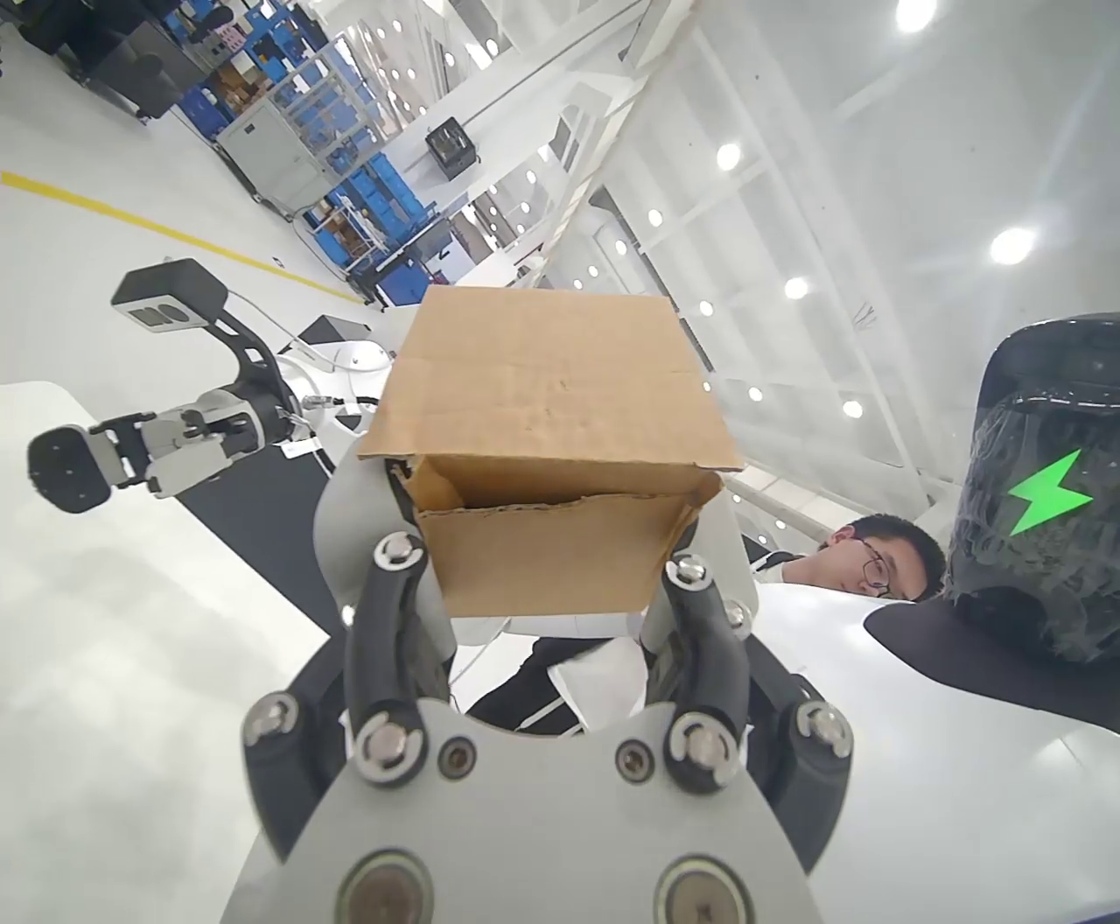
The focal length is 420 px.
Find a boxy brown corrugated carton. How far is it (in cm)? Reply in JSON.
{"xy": [562, 431], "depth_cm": 9.8}
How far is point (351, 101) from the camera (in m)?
4.87
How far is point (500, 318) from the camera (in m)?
0.13
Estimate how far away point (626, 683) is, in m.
0.84
